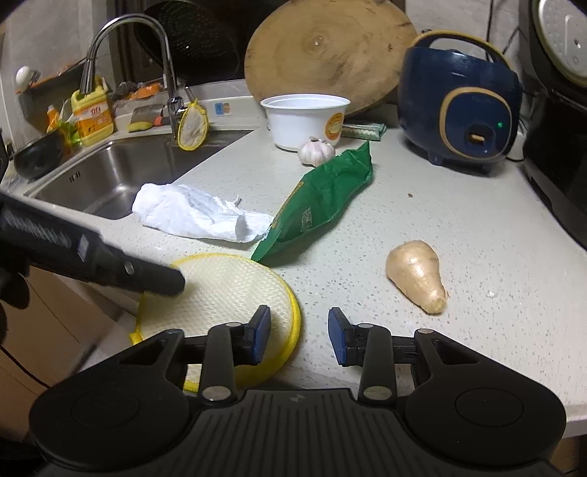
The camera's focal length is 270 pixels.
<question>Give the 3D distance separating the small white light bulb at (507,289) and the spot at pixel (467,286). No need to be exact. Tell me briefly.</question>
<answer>I don't see the small white light bulb anywhere in the frame.</answer>
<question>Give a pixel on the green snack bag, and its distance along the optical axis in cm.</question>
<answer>(323,198), 25 cm</answer>
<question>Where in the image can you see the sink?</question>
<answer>(102,177)</answer>
